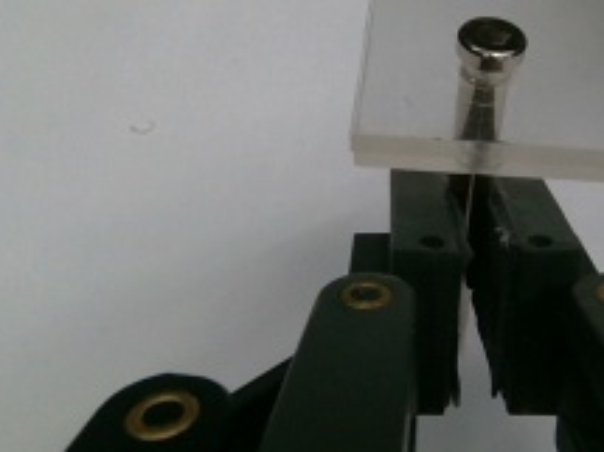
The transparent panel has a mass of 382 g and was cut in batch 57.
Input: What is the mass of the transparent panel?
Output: The transparent panel has a mass of 382 g.
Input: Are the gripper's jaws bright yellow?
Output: No, they're black.
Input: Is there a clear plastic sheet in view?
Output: Yes, there is.
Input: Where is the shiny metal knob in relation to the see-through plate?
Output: The shiny metal knob is on top of the see-through plate.
Input: Are the camera and the point @ (478, 99) more than 2 inches apart? Write 1 for yes and 0 for no.
Output: 1
